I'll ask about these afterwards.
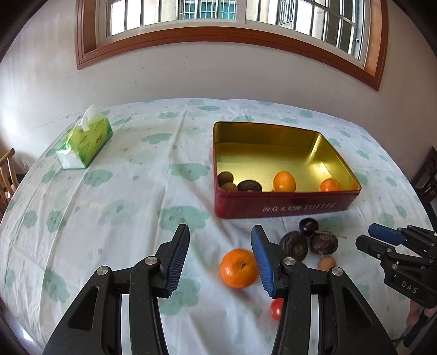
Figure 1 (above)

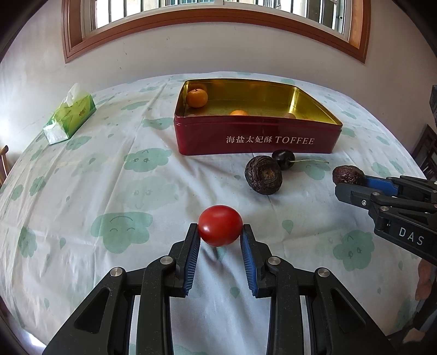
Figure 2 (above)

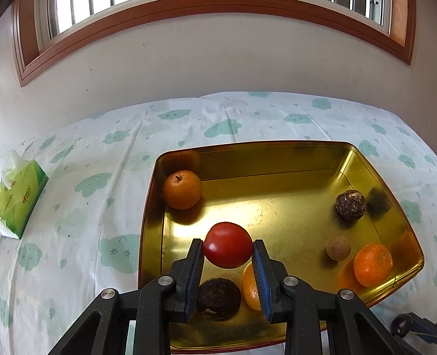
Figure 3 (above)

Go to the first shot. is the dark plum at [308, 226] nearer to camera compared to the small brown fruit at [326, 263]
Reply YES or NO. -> NO
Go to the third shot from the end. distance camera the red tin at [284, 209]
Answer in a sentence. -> The scene depth at the red tin at [284, 209] is 20.6 centimeters.
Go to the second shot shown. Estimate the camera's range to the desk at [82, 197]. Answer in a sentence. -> The desk at [82, 197] appears at a camera distance of 15.4 centimeters.
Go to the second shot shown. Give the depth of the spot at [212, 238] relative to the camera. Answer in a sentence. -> The z-distance from the camera to the spot at [212, 238] is 10.6 centimeters.
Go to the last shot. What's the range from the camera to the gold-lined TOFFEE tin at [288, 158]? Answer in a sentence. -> The distance from the camera to the gold-lined TOFFEE tin at [288, 158] is 21.3 centimeters.
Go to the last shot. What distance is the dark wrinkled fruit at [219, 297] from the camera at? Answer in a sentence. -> The distance from the camera to the dark wrinkled fruit at [219, 297] is 11.5 centimeters.
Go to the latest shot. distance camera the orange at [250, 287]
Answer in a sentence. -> The estimated depth of the orange at [250, 287] from the camera is 11.3 centimeters.
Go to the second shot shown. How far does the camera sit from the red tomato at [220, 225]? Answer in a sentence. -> As far as I can tell, the red tomato at [220, 225] is 10.6 centimeters from the camera.
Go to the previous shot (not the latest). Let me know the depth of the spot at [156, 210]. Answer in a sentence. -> Along the camera's viewing axis, the spot at [156, 210] is 14.9 centimeters out.
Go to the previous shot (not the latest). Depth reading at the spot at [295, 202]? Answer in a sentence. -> The distance between the lens and the spot at [295, 202] is 16.0 centimeters.
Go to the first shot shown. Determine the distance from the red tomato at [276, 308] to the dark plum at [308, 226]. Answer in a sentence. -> A string stretched from the red tomato at [276, 308] to the dark plum at [308, 226] would measure 11.1 centimeters.
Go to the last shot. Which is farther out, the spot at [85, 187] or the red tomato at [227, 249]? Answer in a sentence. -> Given the spot at [85, 187] and the red tomato at [227, 249], the farther one from the lens is the spot at [85, 187].
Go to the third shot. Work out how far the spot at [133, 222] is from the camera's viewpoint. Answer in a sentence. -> Looking through the camera, the spot at [133, 222] is about 19.1 centimeters away.
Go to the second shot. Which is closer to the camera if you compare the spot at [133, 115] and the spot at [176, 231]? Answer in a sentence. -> Of the spot at [133, 115] and the spot at [176, 231], the camera is closer to the spot at [176, 231].
